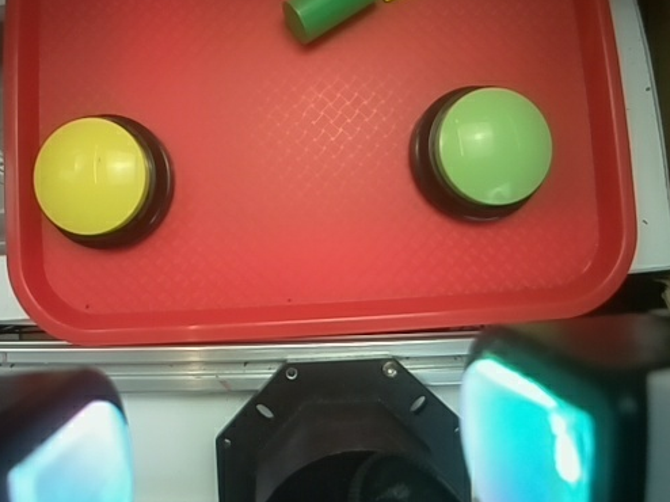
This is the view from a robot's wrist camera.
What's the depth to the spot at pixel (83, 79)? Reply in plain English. The z-distance from the camera to the spot at pixel (83, 79) is 29.0cm.
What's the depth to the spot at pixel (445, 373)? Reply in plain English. The z-distance from the camera to the spot at pixel (445, 373) is 31.3cm.
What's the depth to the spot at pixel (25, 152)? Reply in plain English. The z-distance from the camera to the spot at pixel (25, 152) is 28.2cm.
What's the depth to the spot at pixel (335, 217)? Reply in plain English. The z-distance from the camera to the spot at pixel (335, 217) is 30.5cm.
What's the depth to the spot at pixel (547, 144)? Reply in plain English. The z-distance from the camera to the spot at pixel (547, 144) is 28.6cm.
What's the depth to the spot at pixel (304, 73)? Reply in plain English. The z-distance from the camera to the spot at pixel (304, 73) is 30.3cm.
